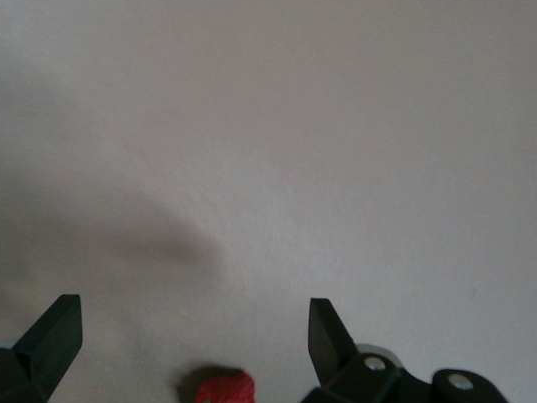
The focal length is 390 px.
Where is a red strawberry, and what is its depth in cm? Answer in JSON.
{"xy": [222, 391], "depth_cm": 19.1}
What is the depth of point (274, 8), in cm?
20.8
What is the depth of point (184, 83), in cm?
19.6
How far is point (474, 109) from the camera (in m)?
0.244
